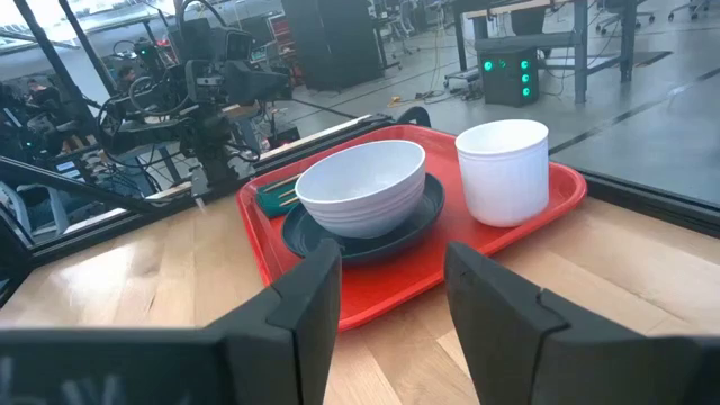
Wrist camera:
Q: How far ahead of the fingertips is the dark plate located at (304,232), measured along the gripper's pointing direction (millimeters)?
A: 309 millimeters ahead.
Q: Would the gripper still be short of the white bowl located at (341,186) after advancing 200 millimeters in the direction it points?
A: Yep
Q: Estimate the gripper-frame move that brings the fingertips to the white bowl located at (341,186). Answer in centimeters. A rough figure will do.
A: It's 3 centimeters to the left, 9 centimeters down and 35 centimeters forward.
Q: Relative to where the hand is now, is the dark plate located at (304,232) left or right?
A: Looks like left.
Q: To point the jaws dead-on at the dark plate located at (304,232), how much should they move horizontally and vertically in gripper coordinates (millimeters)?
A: The alignment correction needed for the dark plate located at (304,232) in gripper coordinates is 75 millimeters to the left and 136 millimeters down.
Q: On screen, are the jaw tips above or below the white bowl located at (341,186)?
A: In the shot, the jaw tips are below the white bowl located at (341,186).
